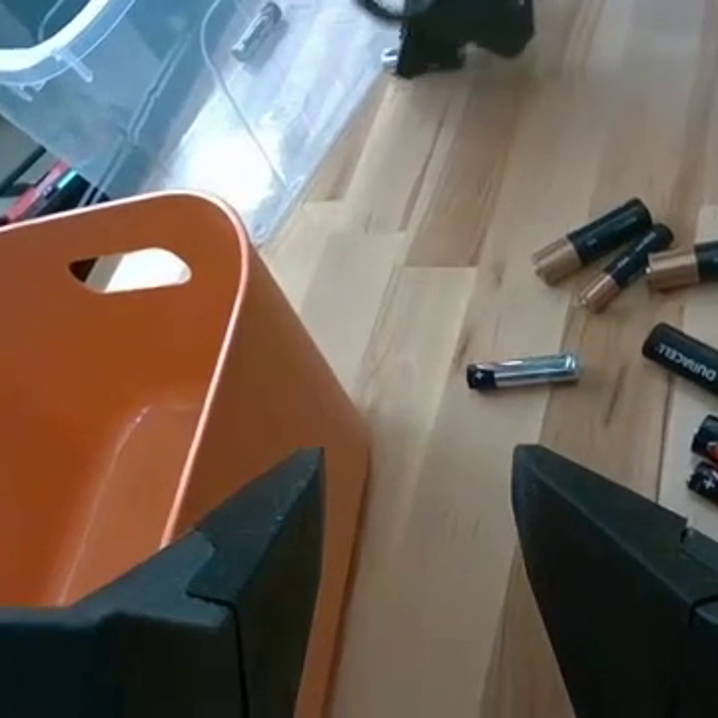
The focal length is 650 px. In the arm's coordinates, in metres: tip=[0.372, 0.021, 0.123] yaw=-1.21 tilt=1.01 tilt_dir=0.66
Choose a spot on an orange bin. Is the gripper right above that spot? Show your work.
Orange bin: at (86, 479)
Spot straight below the gripper: (581, 630)
Error right in the image: about -0.228 m
Error up in the image: about 0.089 m
Image right, in the arm's axes = (cos(yaw), sin(yaw)) = (cos(-1.21), sin(-1.21)) = (0.353, -0.936)
Image up, in the arm's axes = (-sin(yaw), cos(yaw)) = (0.936, 0.353)
Move = error right * image right + error up * image up = -0.228 * (0.353, -0.936) + 0.089 * (0.936, 0.353) = (0.003, 0.245) m
Goal = tip + move = (0.372, 0.021) + (0.003, 0.245) = (0.375, 0.266) m
Distance to move = sqrt(0.003^2 + 0.245^2) = 0.245 m
Lined up (within 0.02 m)? 0.245 >= 0.02, so no
